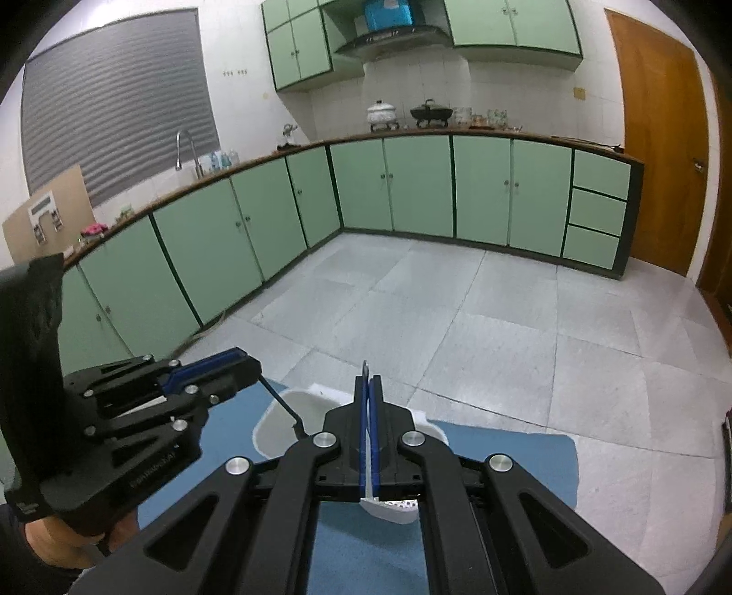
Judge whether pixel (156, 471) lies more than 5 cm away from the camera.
yep
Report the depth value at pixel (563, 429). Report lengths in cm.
71.1 cm
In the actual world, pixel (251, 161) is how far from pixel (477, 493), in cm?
177.7 cm
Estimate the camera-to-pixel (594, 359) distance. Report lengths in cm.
88.4 cm
